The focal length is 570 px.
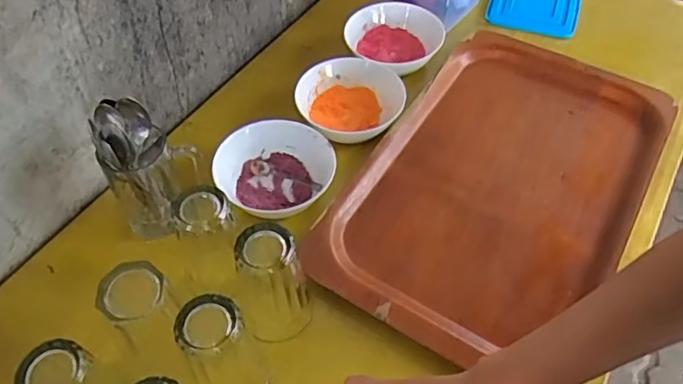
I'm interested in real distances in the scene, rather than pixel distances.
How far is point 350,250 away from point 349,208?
5.5cm

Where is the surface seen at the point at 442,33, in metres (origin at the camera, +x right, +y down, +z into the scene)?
(0.154, -0.243, 0.873)

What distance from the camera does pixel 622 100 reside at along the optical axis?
806 millimetres

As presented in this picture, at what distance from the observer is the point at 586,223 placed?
68.9cm

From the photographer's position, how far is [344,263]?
0.640 meters

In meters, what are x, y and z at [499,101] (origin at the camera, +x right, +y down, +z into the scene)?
(0.220, -0.127, 0.807)

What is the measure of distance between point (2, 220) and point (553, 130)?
2.273 feet

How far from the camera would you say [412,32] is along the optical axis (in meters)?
0.896

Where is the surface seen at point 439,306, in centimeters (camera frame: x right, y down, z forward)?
(10.4, 12.2, 61.9)

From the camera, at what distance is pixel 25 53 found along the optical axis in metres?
0.540

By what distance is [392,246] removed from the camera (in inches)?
26.17

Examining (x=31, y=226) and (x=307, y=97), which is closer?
(x=31, y=226)

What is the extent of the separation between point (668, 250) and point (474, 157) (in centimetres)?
36.4

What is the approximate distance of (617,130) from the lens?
777mm

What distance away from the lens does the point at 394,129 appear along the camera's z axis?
0.748 meters

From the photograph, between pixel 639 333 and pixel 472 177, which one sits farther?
pixel 472 177

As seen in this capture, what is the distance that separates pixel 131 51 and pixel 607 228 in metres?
0.600

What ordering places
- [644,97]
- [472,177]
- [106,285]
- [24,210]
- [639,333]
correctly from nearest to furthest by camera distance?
1. [639,333]
2. [106,285]
3. [24,210]
4. [472,177]
5. [644,97]

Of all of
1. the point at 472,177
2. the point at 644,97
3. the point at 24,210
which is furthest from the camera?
the point at 644,97

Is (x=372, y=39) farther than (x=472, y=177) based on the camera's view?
Yes

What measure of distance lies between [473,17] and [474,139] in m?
0.273

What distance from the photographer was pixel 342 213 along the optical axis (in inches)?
26.67

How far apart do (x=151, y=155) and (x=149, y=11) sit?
195 millimetres
